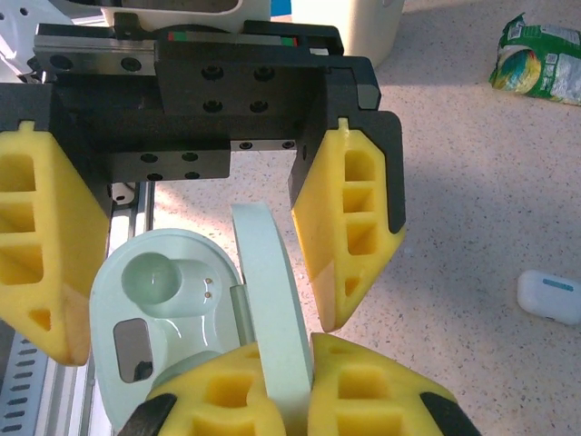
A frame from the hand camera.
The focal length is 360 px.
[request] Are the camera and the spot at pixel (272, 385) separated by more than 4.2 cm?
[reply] Yes
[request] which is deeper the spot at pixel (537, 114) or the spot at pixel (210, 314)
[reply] spot at pixel (537, 114)
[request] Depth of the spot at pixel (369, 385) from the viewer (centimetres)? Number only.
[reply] 7.1
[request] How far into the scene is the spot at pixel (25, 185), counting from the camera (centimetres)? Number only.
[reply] 9.8
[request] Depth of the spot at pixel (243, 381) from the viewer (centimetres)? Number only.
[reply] 7.1
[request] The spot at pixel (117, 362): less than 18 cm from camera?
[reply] Yes
